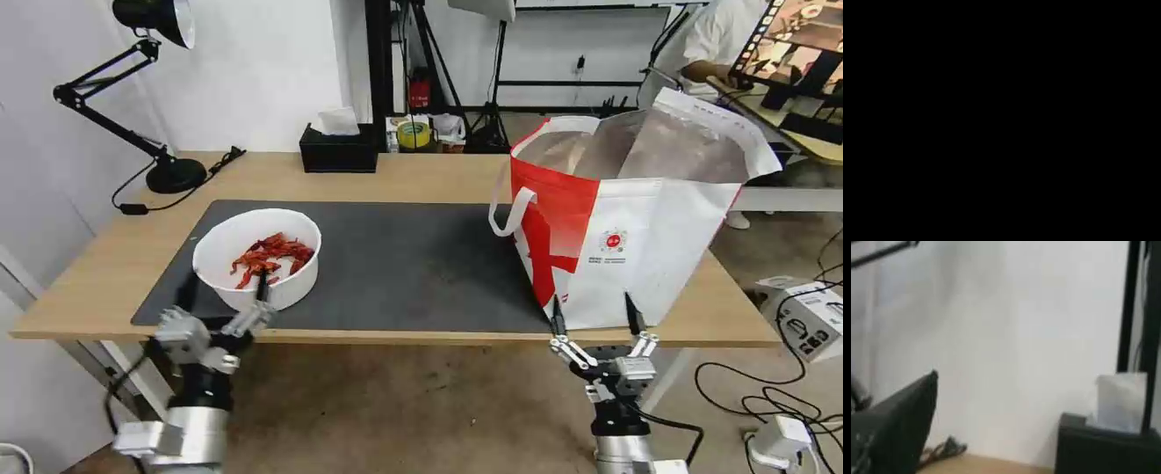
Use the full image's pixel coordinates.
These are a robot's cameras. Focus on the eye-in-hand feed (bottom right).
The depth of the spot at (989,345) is 84.5 centimetres.
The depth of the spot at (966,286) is 85.3 centimetres.
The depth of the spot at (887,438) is 9.7 centimetres.
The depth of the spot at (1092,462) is 67.9 centimetres.
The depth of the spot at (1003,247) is 83.4 centimetres.
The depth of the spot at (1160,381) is 280.3 centimetres.
